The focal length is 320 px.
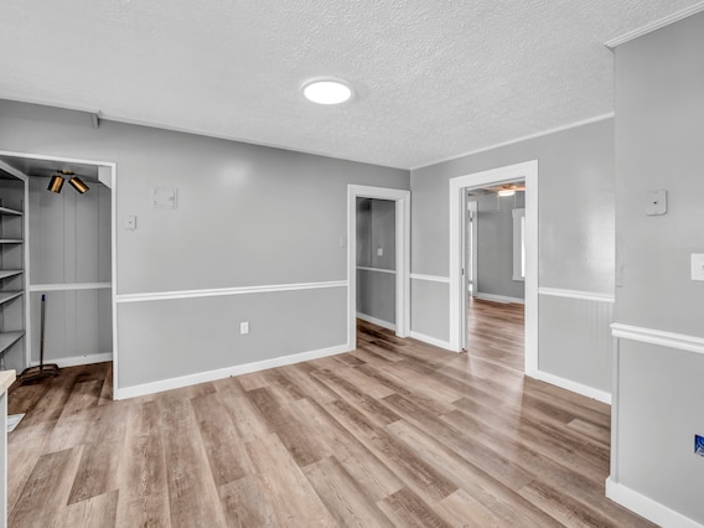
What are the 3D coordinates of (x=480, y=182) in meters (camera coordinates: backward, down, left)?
(-3.69, -0.93, -1.46)

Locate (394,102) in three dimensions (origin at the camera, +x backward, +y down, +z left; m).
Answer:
(-2.41, -1.21, -0.32)

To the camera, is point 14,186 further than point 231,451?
Yes

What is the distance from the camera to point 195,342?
314 cm

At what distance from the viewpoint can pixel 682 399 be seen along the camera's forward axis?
1.50 meters

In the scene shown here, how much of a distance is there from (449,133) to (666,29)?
5.50 ft

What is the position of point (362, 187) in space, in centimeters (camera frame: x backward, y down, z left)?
(-419, -99, -13)

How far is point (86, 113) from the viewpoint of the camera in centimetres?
262

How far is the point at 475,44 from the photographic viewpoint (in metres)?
1.71

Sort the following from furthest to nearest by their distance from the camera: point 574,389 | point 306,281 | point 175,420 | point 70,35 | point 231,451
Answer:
point 306,281 > point 574,389 > point 175,420 > point 231,451 > point 70,35

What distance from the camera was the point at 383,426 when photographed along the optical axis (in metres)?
2.41

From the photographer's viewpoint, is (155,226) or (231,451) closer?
(231,451)

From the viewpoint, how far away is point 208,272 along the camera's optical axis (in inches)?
126

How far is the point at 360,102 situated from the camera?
2.41 meters

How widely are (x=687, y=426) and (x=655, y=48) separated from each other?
5.86 ft

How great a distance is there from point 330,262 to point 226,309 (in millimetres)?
1320

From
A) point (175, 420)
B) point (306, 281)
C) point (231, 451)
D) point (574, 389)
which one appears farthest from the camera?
point (306, 281)

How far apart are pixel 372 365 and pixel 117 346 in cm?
247

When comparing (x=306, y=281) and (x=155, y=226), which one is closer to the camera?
(x=155, y=226)

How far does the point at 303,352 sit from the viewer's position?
378 cm

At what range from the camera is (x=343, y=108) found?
2.53m

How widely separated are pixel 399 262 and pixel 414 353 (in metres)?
1.30

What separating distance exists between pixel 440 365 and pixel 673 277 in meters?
2.45
